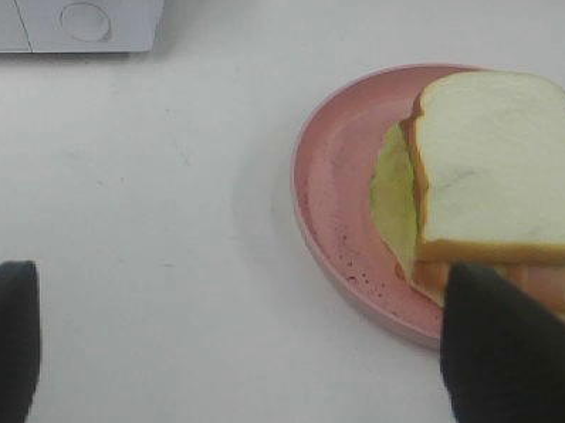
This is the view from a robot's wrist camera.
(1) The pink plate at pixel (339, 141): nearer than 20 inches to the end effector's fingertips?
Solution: yes
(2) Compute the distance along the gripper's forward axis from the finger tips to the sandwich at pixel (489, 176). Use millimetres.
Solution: 260 millimetres
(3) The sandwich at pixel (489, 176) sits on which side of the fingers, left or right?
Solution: right
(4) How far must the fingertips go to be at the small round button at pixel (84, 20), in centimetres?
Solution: 42.8 centimetres
